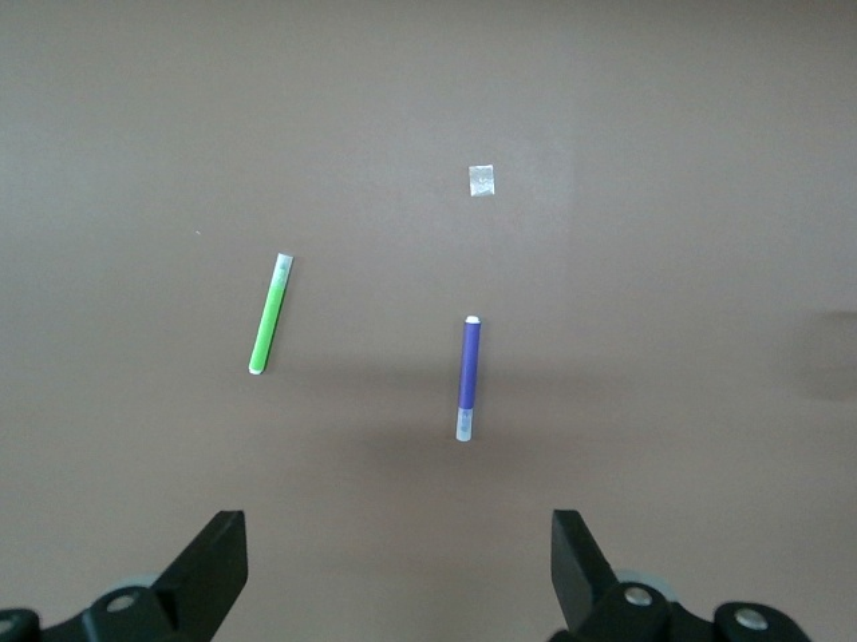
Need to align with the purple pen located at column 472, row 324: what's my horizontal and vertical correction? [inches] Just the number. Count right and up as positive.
[2.0, 1.3]
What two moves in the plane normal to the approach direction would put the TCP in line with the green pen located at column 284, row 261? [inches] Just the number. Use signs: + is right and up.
[-5.7, 3.8]
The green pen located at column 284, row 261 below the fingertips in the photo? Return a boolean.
false
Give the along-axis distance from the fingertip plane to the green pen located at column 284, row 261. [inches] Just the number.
15.0
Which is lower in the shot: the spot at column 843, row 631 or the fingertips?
the spot at column 843, row 631
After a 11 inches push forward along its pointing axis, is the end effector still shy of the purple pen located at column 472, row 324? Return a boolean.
true
